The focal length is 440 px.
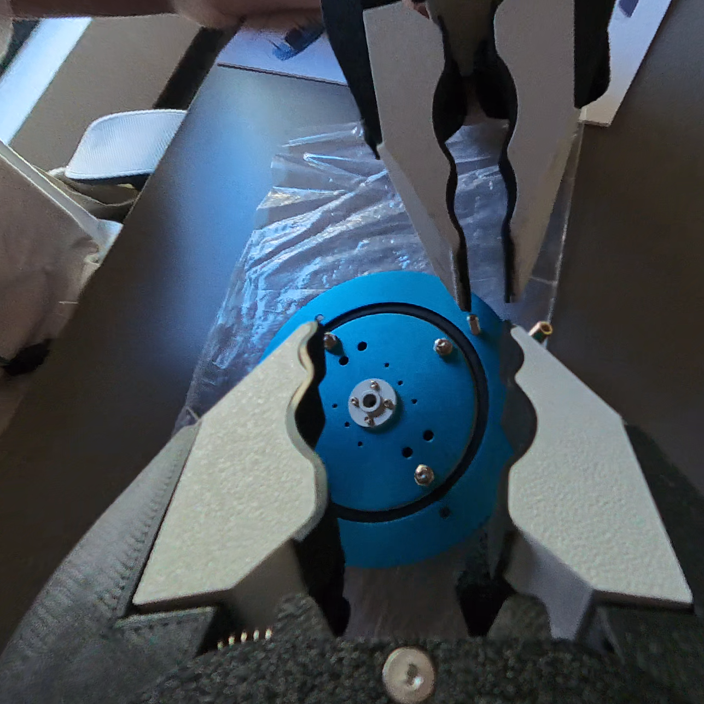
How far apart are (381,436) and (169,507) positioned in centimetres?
10.1

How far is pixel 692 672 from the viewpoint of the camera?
0.150 ft

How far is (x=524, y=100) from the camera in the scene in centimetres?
13.9

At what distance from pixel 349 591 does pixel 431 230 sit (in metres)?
0.14

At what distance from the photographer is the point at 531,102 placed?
0.455 ft

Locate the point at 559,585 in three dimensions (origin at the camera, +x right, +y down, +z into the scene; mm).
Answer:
(31, 34, 59)

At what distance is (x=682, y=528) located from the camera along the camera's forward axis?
6.2 centimetres

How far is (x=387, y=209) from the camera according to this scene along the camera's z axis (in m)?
0.24

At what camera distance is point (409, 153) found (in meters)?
0.15

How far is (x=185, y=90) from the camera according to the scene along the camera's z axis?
1783mm

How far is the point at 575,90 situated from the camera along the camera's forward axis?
134mm

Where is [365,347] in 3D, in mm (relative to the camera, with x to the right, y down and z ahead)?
(8, -2, 192)

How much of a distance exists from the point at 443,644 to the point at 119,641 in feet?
0.14

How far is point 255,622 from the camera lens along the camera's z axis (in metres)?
0.07

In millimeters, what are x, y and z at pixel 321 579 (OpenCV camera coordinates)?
(-5, 39, 75)
